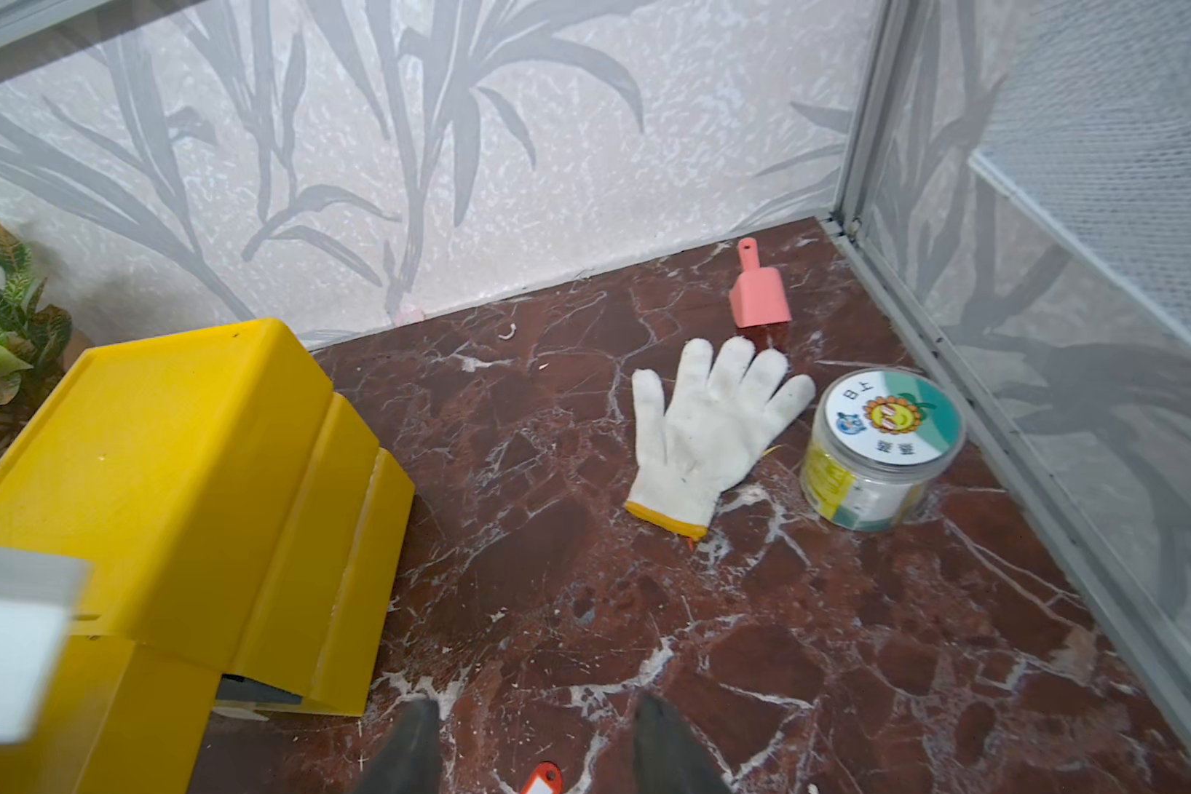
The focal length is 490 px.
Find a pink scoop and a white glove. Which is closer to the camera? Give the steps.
Pink scoop: at (756, 295), depth ≈ 50.8 cm
White glove: at (703, 444), depth ≈ 45.1 cm
Comparison: 45.1 < 50.8
Closer to the camera: white glove
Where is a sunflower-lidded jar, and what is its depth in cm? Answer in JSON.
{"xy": [887, 423], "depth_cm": 33.3}
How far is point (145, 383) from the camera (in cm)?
34.0
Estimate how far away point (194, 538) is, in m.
0.26
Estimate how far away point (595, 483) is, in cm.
46.6
